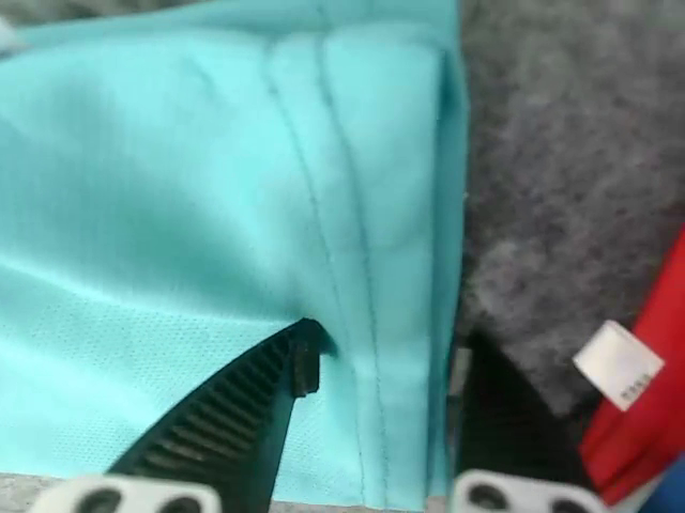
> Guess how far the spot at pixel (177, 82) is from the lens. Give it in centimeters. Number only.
8.2
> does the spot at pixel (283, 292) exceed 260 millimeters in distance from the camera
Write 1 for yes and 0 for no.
0
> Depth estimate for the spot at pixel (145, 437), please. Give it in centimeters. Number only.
8.5
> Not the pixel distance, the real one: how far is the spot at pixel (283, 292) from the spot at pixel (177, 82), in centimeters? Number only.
4.9
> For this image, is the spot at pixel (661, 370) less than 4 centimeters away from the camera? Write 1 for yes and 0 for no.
0
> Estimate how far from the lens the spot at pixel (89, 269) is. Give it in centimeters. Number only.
10.7
